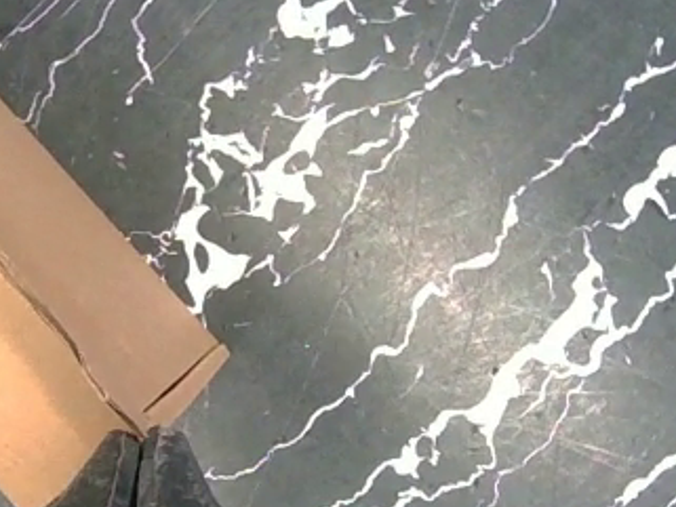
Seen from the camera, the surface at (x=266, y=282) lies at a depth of 11.7 inches.
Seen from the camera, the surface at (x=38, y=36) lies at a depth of 11.6 inches.
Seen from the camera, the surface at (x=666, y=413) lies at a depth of 11.9 inches.
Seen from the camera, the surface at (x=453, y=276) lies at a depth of 11.8 inches.
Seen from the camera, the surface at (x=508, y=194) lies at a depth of 11.8 inches.
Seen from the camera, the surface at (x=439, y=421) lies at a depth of 11.7 inches.
